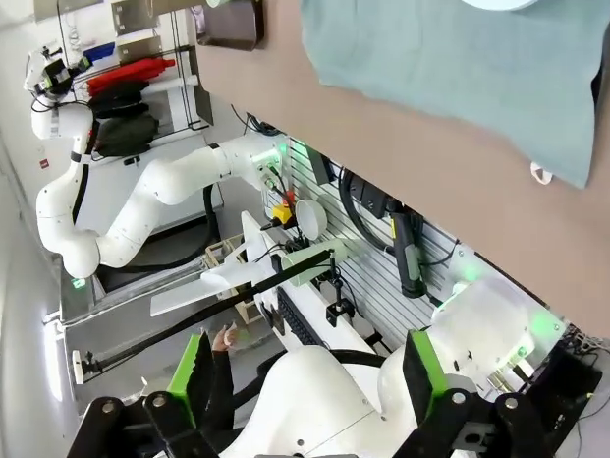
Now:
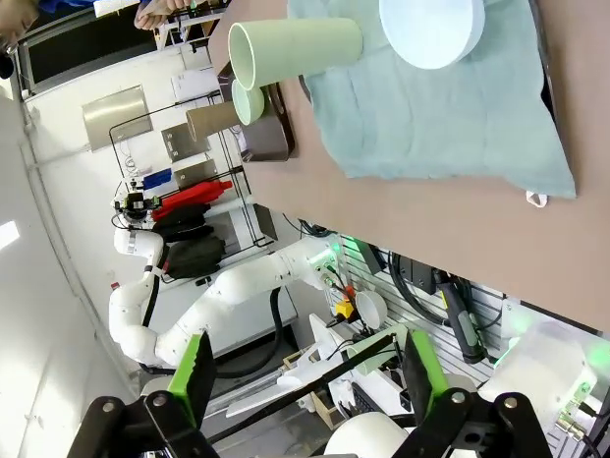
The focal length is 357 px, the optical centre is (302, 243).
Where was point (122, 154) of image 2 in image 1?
[67, 26]
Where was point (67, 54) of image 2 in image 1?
out of view
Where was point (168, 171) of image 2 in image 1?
[111, 45]
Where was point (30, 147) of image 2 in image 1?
out of view
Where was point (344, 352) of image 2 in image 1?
[275, 257]
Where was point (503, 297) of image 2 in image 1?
[456, 241]
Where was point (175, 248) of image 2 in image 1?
[106, 125]
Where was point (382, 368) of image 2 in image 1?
[313, 280]
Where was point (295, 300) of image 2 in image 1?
[223, 188]
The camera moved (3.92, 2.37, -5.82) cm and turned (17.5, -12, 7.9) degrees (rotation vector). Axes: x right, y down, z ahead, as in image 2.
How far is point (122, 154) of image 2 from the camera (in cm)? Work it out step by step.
Match in image 1: (67, 26)
Lens distortion: too large to triangulate
Estimated depth ≈ 356.0 cm
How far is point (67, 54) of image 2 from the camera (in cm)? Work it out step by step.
Match in image 1: out of view, so can't triangulate
Estimated depth ≈ 299.2 cm
